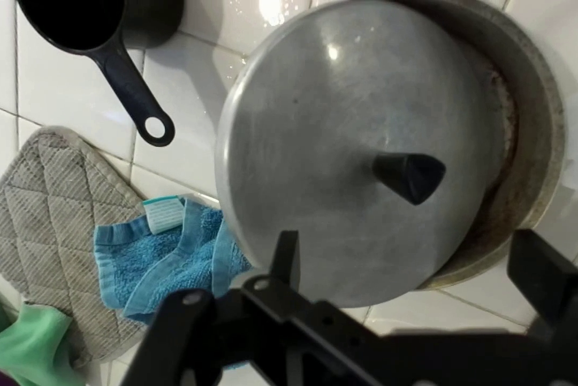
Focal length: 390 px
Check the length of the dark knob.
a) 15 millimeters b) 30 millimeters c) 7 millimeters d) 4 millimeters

b

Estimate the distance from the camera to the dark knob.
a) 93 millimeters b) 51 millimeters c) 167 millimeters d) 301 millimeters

c

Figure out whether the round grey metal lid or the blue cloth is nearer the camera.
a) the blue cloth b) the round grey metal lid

b

